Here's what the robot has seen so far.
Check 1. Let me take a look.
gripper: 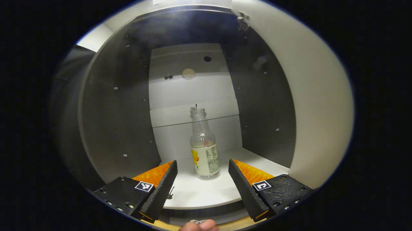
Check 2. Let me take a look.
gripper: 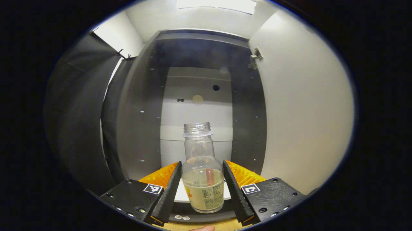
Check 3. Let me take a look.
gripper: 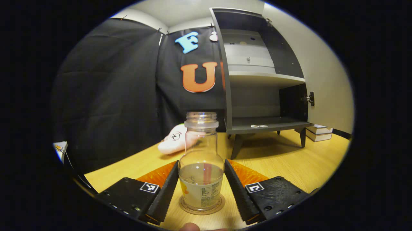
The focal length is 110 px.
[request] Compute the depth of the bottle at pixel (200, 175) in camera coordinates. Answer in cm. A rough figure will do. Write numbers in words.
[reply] Nine centimetres.
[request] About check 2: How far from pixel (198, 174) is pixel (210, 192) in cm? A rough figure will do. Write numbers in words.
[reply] Three centimetres.
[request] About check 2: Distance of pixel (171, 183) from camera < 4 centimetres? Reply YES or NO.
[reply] NO.
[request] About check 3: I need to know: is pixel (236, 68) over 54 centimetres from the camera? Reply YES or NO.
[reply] NO.
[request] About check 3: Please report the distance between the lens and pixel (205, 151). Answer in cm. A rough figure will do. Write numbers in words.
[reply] Eleven centimetres.
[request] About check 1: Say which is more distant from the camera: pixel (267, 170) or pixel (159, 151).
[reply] Pixel (159, 151).
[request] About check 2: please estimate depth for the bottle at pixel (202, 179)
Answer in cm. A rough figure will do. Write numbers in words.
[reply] Nine centimetres.
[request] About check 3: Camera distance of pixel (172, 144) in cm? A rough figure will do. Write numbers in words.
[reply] Twenty-eight centimetres.
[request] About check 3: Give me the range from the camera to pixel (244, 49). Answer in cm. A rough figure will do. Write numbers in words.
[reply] Thirty-five centimetres.
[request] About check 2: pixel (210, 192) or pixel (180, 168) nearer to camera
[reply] Pixel (210, 192).
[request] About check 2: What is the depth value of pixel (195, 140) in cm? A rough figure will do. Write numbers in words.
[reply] Eleven centimetres.
